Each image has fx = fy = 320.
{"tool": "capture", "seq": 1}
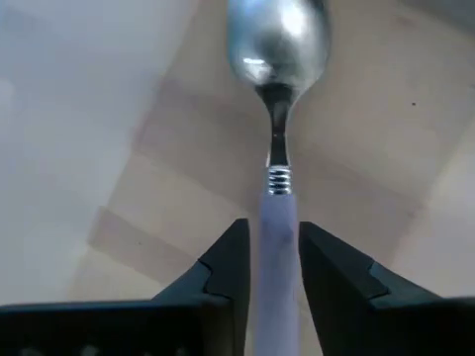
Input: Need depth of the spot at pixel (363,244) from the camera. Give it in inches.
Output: Estimated at 5 inches.
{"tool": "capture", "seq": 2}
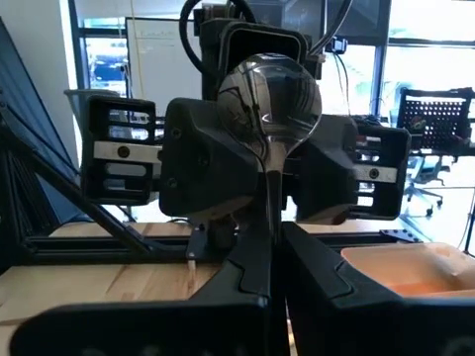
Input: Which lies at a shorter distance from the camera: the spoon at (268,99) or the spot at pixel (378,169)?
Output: The spoon at (268,99), I think.
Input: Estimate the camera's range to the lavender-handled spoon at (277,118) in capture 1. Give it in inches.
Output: Roughly 4 inches.
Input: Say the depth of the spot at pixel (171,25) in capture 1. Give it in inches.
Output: 5 inches, roughly.
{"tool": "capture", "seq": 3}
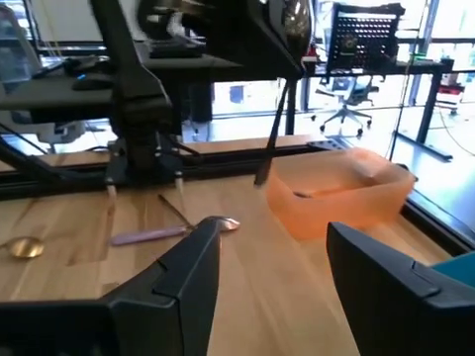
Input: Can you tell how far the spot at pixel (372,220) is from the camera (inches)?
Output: Depth: 17 inches.
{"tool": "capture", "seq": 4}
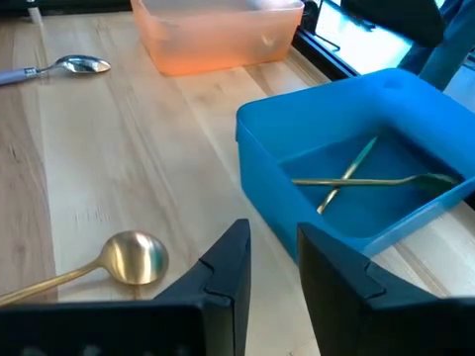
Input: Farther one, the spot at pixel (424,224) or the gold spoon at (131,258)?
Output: The spot at pixel (424,224) lies farther out.
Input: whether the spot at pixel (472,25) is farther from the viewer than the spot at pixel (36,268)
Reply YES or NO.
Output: YES
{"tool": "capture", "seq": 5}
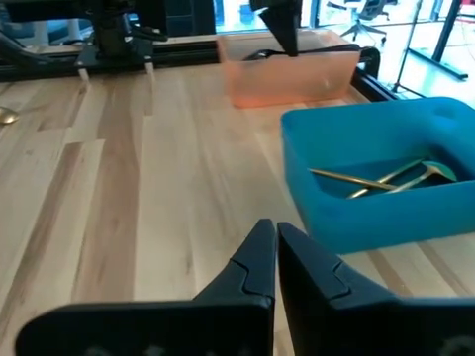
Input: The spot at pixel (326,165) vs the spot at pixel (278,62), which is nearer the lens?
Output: It's the spot at pixel (326,165).
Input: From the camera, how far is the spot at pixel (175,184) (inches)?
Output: Somewhere near 13 inches.
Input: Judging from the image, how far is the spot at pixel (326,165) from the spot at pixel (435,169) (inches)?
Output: About 4 inches, straight-line.
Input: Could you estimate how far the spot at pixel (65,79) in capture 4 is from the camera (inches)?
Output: Roughly 13 inches.
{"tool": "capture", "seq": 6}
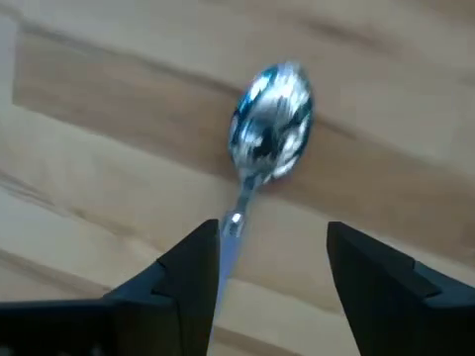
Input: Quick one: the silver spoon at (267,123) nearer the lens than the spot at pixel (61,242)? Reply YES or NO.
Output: YES
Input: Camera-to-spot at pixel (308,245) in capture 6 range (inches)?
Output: 6 inches.
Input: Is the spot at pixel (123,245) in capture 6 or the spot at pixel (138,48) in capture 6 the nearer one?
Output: The spot at pixel (138,48) in capture 6 is closest.
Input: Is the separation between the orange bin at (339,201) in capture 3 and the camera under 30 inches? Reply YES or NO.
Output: YES
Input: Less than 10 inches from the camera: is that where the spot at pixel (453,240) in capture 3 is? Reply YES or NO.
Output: NO
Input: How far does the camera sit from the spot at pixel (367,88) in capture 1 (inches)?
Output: I'd estimate 4 inches.
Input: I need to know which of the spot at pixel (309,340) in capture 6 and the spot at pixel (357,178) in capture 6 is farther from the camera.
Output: That would be the spot at pixel (309,340) in capture 6.
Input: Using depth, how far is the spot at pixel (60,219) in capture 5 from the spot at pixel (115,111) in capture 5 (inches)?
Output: My estimate is 8 inches.
